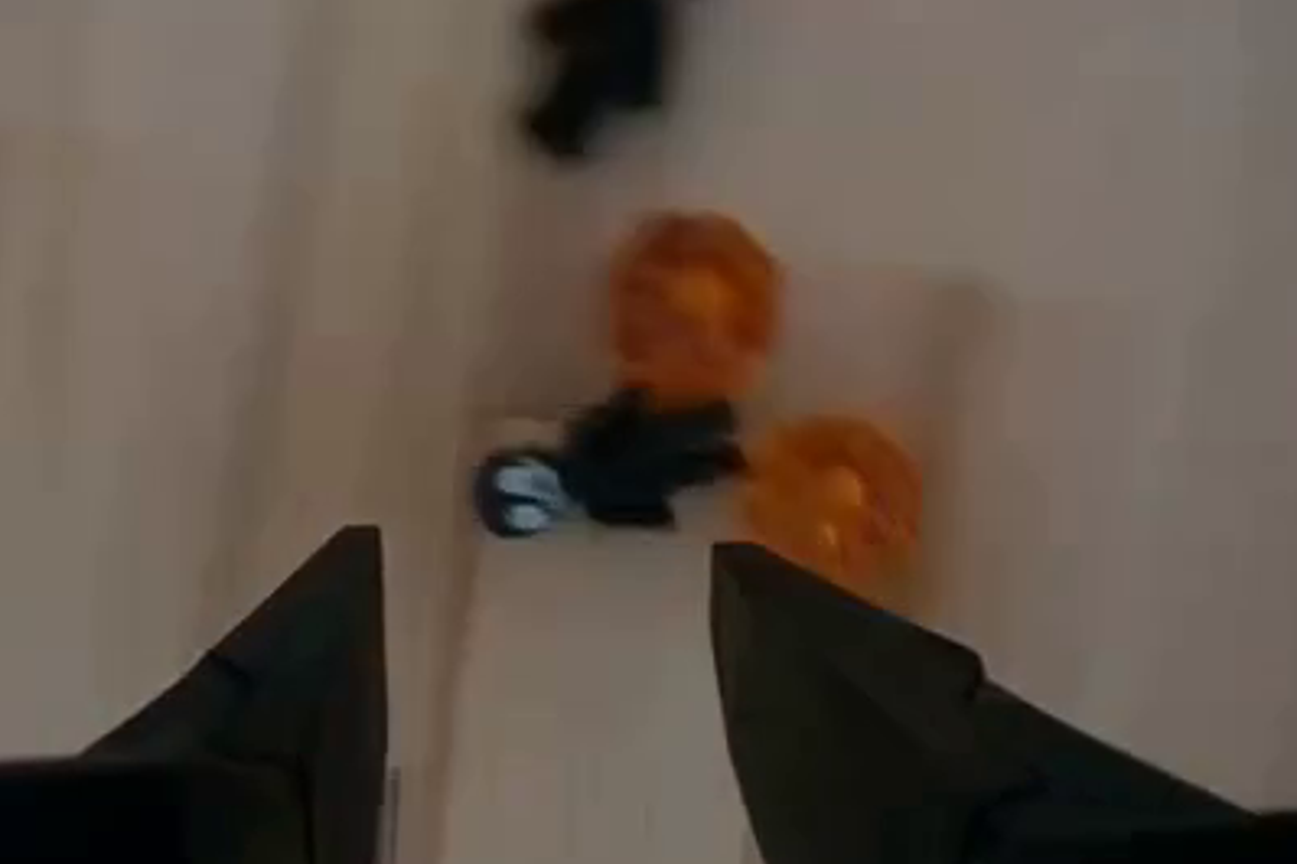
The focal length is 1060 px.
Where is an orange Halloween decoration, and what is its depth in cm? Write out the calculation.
Position in the image: (695, 272)
Edges: (694, 216), (694, 402)
Apparent size = 402 − 216 = 186 px
True size ≈ 2.5 cm
Distance = focal length × true size ÷ apparent size = 1060 × 2.5 ÷ 186 = 14.2 cm
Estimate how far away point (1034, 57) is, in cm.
14.1
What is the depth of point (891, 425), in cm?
14.5
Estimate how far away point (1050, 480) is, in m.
0.146
